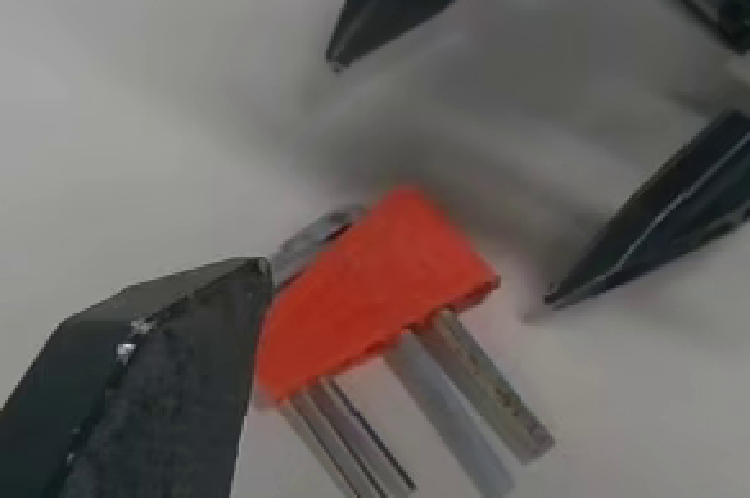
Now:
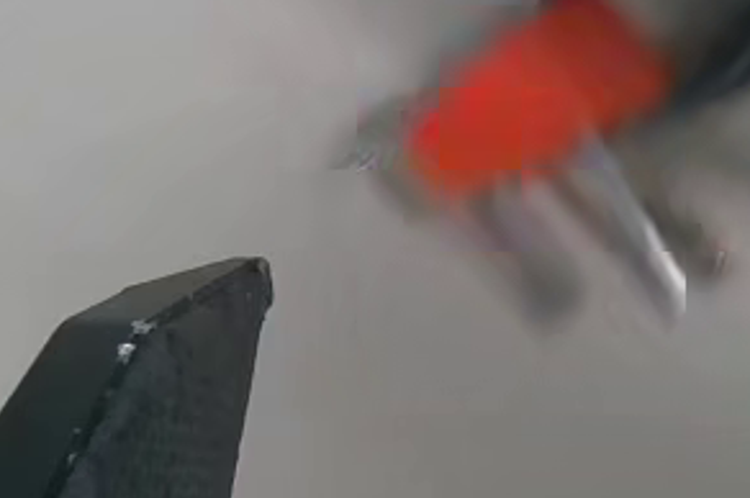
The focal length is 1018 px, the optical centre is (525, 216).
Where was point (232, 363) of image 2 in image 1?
on the gripper
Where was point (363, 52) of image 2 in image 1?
[193, 209]
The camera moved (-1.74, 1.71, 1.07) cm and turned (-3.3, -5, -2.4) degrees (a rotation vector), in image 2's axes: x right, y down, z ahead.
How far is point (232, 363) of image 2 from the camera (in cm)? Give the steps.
In image 1: it moves with the camera, so can't triangulate
Depth by eye ≈ 9.1 cm
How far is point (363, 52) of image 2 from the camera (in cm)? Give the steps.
In image 1: (193, 209)
Lens distortion: small
Without the rotation = (193, 209) rotated by (3.3, 5, 2.4) degrees = (290, 139)
Parallax in y = 139 - 52 = 87 px
Pixels from centre = 139 - 216 = -77 px
Depth = (focal length · move down - pixels from centre · move ahead) / parallax = (1018 · 1.71 - (-77) · 1.07) / 87 = (1740.78 - (-82.39)) / 87 = 1823.17 / 87 = 21.0 cm
